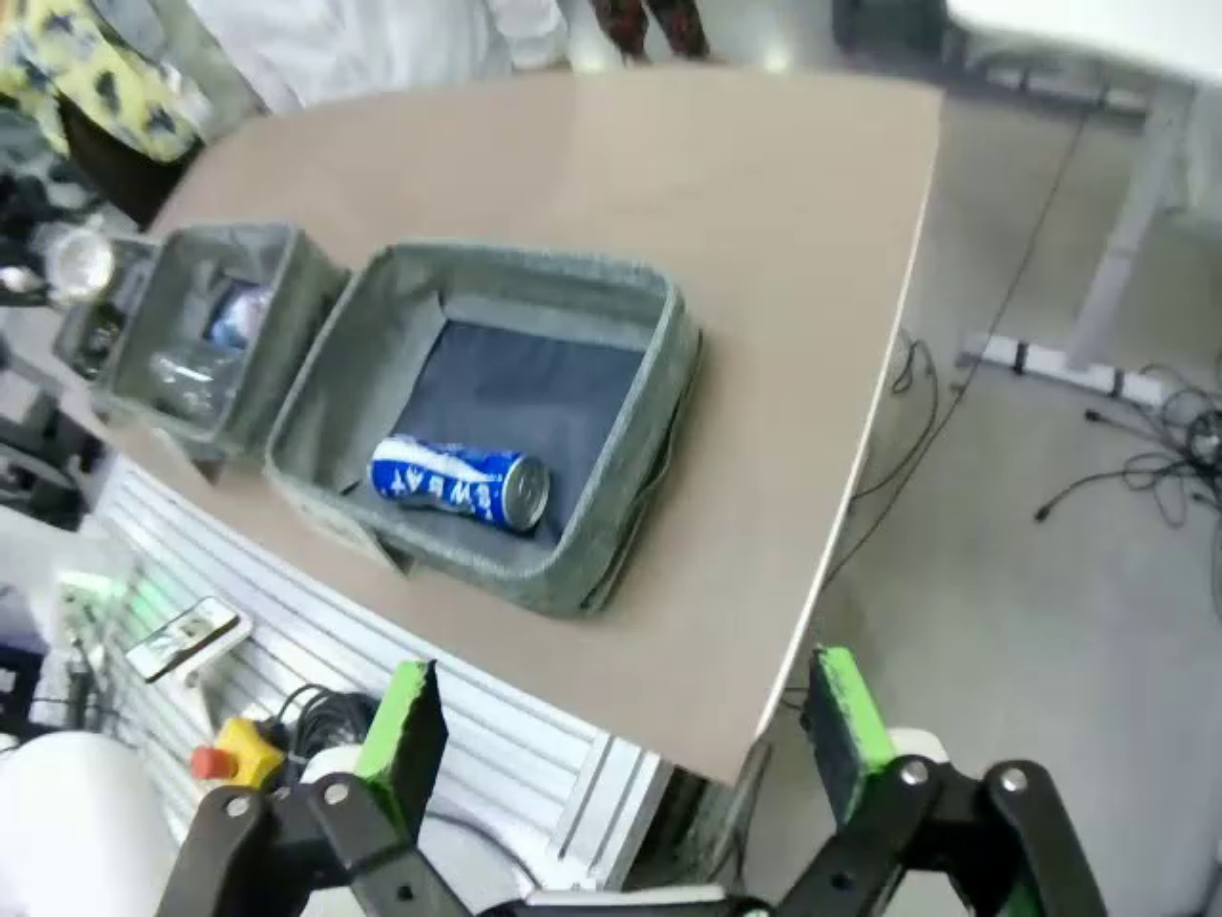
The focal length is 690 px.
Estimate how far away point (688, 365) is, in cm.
44.6
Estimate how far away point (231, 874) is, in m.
0.074
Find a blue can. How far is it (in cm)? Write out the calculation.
Location: (499, 488)
Endpoints: (451, 510), (466, 447)
Span in the image = √((466 − 451)² + (510 − 447)²) = 65 px
True span ≈ 4.5 cm
Depth = focal length × true span ÷ span in the image = 690 × 4.5 ÷ 65 = 47.8 cm
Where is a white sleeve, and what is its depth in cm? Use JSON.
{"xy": [531, 27], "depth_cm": 88.6}
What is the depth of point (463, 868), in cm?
48.6
